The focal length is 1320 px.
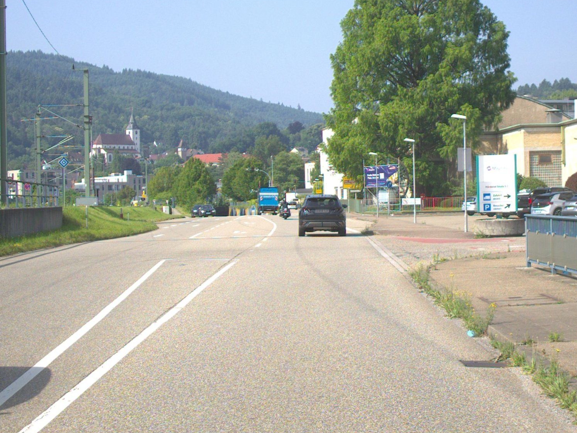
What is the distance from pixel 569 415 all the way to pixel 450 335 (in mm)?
5975

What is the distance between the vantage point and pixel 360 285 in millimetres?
23863

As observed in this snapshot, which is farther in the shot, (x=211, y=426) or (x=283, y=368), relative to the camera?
(x=283, y=368)

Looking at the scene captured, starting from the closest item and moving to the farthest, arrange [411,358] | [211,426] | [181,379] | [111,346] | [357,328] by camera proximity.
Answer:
[211,426], [181,379], [411,358], [111,346], [357,328]

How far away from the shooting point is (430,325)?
16761 millimetres

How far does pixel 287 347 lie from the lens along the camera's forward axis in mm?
14091

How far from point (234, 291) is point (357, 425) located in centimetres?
1308

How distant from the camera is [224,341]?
577 inches

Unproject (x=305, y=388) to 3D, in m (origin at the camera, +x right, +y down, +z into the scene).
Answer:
(0.14, 1.41, 10.91)

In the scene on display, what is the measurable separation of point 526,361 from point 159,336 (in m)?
4.63

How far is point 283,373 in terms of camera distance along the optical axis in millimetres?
11867

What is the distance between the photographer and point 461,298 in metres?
18.5

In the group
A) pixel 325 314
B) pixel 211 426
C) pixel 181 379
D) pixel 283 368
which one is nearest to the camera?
pixel 211 426

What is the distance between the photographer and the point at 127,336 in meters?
15.0

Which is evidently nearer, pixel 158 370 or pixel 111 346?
pixel 158 370

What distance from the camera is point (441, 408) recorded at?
32.7ft

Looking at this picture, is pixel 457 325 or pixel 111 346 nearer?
pixel 111 346

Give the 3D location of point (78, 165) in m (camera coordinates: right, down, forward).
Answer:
(-12.45, -2.98, 78.24)

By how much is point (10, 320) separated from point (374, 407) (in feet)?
26.8

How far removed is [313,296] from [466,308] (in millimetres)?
4608

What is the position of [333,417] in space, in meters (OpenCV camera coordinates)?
(0.33, 1.44, 9.51)

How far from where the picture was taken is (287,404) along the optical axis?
395 inches

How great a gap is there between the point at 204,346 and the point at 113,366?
201 centimetres
